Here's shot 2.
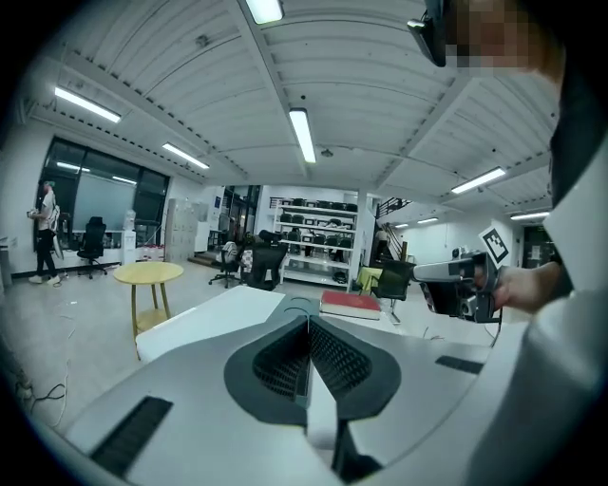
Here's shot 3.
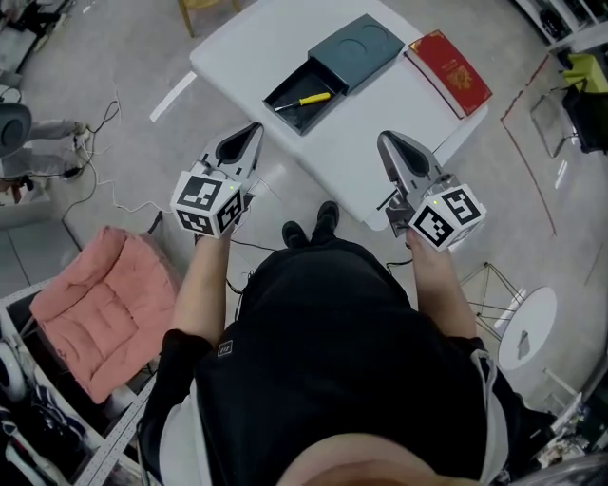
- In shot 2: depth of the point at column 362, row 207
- 3.53 m.
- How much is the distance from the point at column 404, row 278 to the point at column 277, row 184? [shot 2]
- 3.86 m.
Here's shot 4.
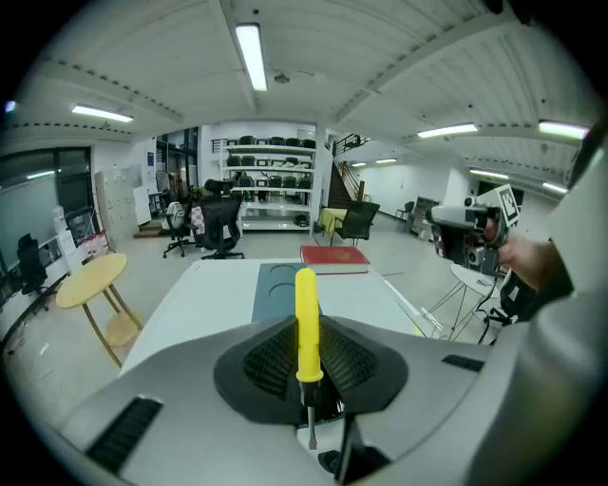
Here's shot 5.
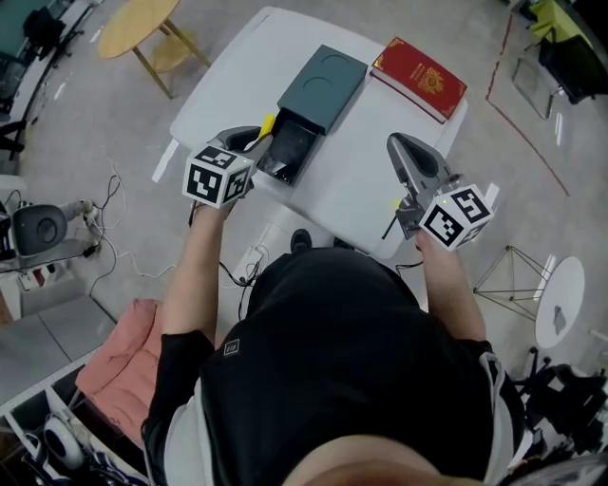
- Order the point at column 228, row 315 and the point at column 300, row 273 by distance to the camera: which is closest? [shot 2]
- The point at column 228, row 315.
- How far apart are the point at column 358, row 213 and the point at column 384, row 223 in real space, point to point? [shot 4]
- 3.57 m.
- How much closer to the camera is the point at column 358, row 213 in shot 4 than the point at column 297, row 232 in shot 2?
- 1.52 m.
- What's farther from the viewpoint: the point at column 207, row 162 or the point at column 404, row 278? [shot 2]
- The point at column 207, row 162.
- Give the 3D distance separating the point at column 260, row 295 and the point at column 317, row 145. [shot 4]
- 3.60 m.
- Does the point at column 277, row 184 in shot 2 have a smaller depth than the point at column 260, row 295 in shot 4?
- No.
